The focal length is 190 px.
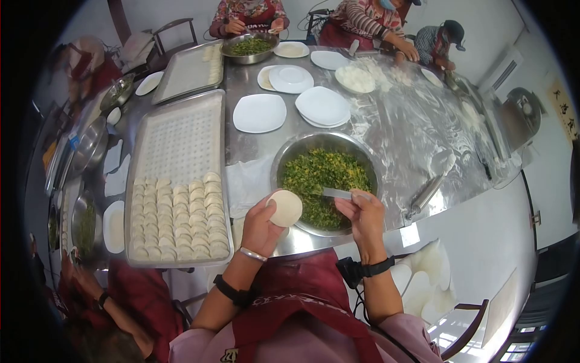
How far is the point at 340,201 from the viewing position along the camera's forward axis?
388 millimetres

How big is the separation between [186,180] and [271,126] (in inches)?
12.60

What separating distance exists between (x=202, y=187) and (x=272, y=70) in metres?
0.53

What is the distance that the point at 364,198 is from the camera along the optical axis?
370mm

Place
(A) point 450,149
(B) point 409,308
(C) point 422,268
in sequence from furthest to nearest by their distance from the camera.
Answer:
(A) point 450,149 > (C) point 422,268 > (B) point 409,308

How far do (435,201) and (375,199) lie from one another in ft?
1.24

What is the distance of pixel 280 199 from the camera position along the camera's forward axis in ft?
1.25

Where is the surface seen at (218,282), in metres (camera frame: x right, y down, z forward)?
(-0.156, 0.186, 0.282)

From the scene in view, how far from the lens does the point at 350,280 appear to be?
0.33m

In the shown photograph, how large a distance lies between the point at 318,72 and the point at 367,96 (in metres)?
0.25

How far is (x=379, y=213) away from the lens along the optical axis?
0.34 metres

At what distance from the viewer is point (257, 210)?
34.3 cm

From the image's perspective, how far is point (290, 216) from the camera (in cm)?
38.0

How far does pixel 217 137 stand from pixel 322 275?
1.804 ft

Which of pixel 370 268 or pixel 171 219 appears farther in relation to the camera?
pixel 171 219

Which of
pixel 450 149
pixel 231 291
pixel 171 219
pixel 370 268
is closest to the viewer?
pixel 231 291

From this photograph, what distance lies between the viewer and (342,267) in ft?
1.11

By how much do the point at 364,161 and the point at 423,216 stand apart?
0.972 feet

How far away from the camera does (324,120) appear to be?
614mm

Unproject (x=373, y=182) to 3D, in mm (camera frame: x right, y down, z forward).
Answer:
(192, 3, 483)

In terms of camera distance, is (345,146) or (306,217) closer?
(306,217)

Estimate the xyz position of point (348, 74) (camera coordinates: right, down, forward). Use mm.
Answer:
(194, -453, 680)
